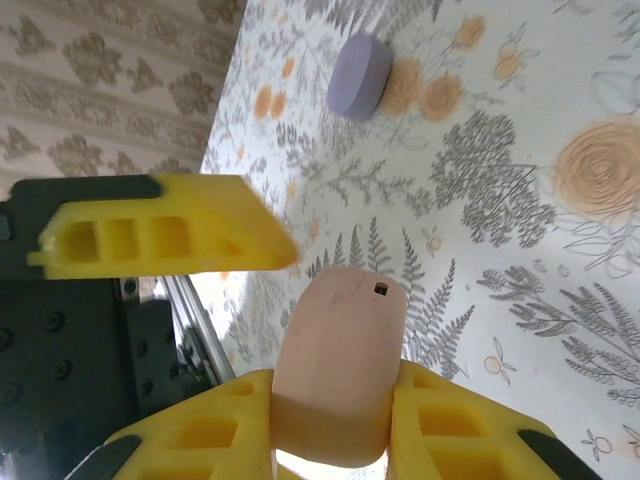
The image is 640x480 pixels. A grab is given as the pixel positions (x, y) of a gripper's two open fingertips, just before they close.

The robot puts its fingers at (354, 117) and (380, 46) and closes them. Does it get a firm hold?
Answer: No

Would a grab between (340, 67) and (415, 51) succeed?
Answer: Yes

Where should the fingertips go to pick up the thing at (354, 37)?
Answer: [[347, 135], [388, 26]]

